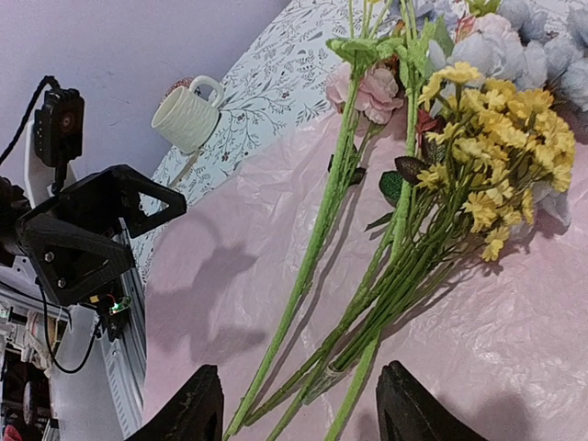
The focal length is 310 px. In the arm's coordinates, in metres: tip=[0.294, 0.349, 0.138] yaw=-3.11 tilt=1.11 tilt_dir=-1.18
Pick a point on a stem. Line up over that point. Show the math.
Stem: pixel (322, 229)
Where the gripper would land: (412, 376)
Offset right in the image ~ -0.055 m
Offset up in the image ~ 0.128 m
Image right, in the arm's axes = (cos(yaw), sin(yaw)) = (cos(-3.11), sin(-3.11)) = (-1.000, -0.032)
Image up, in the arm's axes = (-sin(yaw), cos(yaw)) = (0.032, -1.000)
Move = offset right * image right + offset up * image up = -0.055 * (-1.000, -0.032) + 0.128 * (0.032, -1.000) = (0.059, -0.126) m
Target = tip + move = (0.294, 0.349) + (0.059, -0.126) = (0.353, 0.223) m
Distance to move = sqrt(0.059**2 + (-0.126)**2) = 0.139 m
Already lined up (within 0.02 m)? 0.139 >= 0.02, so no
